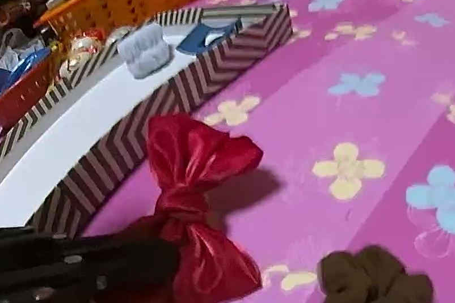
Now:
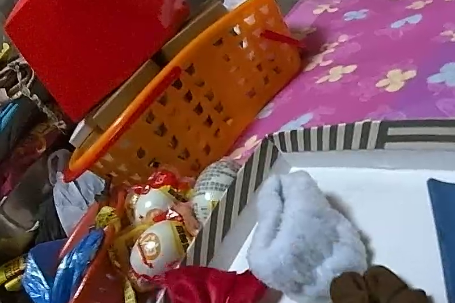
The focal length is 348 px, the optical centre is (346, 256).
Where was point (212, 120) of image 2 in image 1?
[135, 10]
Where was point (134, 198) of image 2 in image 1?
[74, 40]
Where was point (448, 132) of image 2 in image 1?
[225, 12]
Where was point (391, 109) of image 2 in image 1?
hidden
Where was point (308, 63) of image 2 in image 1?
out of view
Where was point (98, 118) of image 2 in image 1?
out of view
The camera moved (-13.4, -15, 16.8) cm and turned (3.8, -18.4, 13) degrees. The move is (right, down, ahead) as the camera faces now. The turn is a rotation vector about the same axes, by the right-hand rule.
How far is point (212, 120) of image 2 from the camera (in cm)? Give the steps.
In image 1: (135, 10)
Lens distortion: too large to triangulate
Estimated depth ≈ 32.2 cm
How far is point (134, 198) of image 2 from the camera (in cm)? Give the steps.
In image 1: (74, 40)
Lens distortion: too large to triangulate
Estimated depth ≈ 27.0 cm
